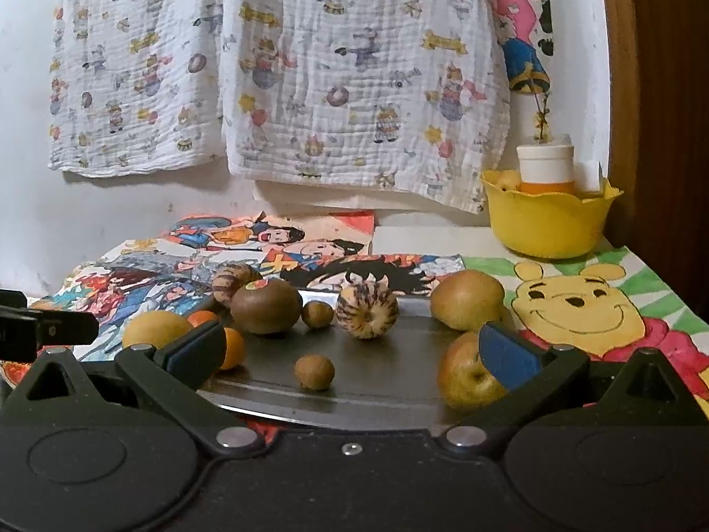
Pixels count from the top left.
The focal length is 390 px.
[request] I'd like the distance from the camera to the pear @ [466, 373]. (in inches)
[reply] 7.9 in
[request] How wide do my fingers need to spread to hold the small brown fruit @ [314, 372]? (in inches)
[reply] 1.1 in
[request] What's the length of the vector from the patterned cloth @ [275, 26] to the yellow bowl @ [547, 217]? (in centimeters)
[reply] 50.7 cm
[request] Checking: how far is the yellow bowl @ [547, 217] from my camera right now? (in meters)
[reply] 0.444 m
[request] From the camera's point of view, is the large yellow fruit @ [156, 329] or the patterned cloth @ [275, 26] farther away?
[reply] the patterned cloth
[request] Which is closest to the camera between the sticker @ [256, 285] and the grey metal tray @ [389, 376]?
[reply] the grey metal tray
